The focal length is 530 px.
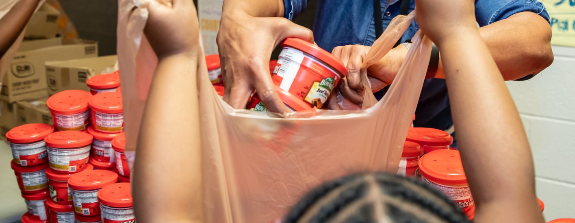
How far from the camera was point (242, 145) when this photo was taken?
0.82 meters

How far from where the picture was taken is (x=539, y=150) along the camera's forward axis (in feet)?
6.86

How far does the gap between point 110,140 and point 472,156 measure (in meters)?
1.00

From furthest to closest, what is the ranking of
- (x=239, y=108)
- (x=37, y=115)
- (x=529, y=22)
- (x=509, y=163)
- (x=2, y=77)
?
1. (x=37, y=115)
2. (x=2, y=77)
3. (x=529, y=22)
4. (x=239, y=108)
5. (x=509, y=163)

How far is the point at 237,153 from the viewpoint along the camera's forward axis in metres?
0.82

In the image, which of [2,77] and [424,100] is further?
[2,77]

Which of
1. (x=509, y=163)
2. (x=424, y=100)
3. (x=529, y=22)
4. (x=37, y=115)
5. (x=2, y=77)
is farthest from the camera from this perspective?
(x=37, y=115)

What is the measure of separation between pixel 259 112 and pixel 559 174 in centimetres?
172

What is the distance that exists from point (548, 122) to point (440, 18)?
1.63 metres

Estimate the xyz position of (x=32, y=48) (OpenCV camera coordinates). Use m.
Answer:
(-1.18, -0.29, 2.53)

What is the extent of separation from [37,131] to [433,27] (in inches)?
44.7

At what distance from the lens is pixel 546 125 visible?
6.72 ft

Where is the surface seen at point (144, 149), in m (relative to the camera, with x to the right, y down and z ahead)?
(-0.17, 0.04, 0.63)

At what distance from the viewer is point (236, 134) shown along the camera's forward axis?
81 centimetres

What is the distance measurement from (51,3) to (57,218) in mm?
1864

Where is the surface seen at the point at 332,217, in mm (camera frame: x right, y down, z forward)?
(37, 87, 437)

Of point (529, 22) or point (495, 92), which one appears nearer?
point (495, 92)

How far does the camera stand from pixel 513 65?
0.97 metres

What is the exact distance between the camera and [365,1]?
1.31m

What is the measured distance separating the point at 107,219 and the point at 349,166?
22.5 inches

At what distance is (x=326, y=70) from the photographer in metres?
0.83

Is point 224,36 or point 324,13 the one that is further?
point 324,13

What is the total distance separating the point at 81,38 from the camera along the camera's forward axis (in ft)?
13.2
